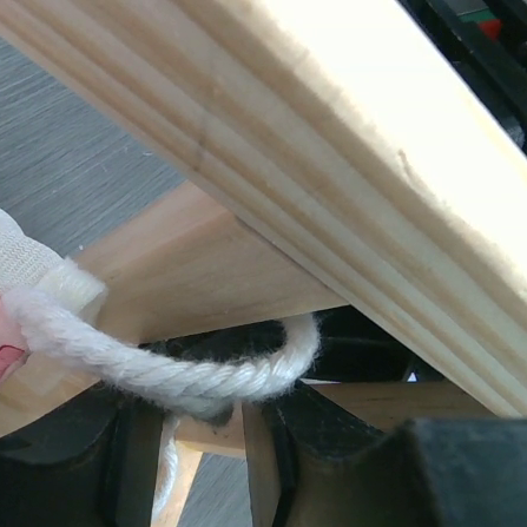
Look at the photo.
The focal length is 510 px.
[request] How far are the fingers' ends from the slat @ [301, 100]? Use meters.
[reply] 0.105 m
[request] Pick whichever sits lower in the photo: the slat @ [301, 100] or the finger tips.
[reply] the finger tips
